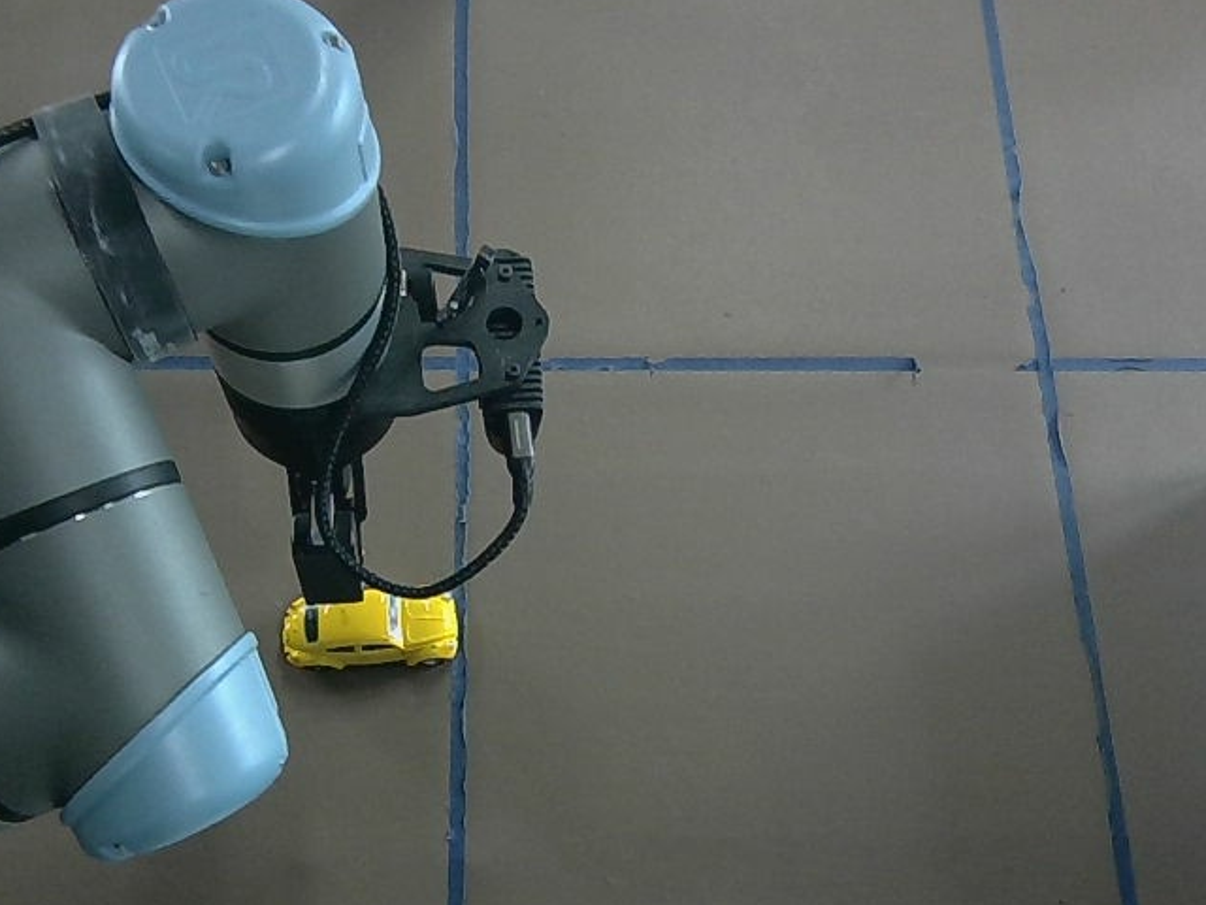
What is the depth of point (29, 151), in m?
0.40
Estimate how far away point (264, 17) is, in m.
0.40
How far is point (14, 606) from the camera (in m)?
0.40
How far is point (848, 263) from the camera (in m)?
0.93
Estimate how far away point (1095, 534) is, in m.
0.86
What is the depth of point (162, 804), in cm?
40.1
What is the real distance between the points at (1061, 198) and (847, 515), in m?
0.30
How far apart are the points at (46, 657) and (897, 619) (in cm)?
58.9
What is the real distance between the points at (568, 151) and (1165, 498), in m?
0.47
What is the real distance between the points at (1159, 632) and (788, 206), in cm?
37.9
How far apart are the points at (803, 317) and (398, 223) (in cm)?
29.1
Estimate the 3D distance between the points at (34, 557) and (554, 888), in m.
0.47
